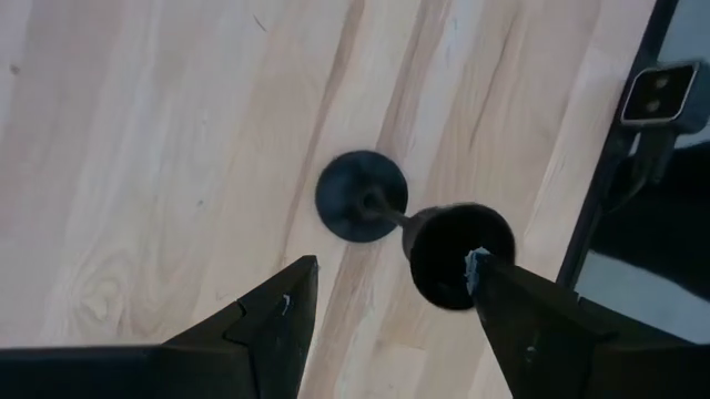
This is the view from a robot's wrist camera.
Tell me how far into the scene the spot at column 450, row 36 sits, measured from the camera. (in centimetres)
26.8 cm

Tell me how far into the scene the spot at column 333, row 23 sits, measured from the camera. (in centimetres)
25.4 cm

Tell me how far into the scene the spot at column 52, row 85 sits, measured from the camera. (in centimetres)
23.0 cm

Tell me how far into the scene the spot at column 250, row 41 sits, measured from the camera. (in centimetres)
24.6 cm

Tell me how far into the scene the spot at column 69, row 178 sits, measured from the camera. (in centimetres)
23.8 cm

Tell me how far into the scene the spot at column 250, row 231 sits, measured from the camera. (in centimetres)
26.2 cm

